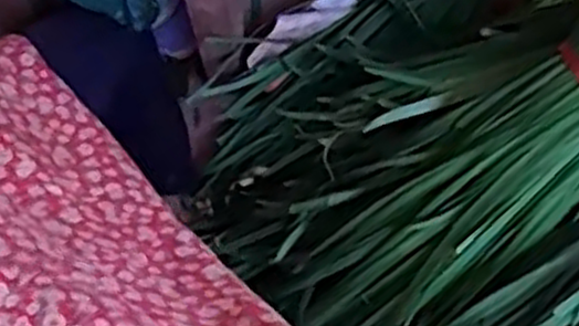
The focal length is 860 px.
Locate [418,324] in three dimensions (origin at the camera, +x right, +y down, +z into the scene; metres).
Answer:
(0.087, 0.109, 0.585)

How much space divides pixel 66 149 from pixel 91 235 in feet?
0.360

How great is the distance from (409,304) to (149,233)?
18.4 centimetres

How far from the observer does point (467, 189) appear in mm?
550

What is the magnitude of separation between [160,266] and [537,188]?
0.235 meters

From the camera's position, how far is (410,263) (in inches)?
22.88

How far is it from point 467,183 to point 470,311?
0.283ft

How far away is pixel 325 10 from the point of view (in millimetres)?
791

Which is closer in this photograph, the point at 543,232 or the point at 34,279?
the point at 34,279

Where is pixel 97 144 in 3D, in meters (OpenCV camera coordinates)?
(-0.127, -0.013, 0.592)

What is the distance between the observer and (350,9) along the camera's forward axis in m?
0.802

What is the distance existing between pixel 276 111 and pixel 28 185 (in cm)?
28.5

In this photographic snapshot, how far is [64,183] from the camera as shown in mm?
543

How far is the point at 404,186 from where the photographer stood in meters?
0.580

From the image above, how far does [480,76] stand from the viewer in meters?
0.594

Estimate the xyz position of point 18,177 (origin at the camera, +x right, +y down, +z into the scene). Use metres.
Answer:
(-0.160, 0.008, 0.529)

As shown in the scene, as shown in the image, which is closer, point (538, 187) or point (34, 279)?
point (34, 279)

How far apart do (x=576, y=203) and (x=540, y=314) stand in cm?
7.3

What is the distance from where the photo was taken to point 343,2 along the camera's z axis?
800mm

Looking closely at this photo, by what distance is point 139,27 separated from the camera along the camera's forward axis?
2.339 ft

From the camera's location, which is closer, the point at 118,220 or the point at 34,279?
the point at 34,279
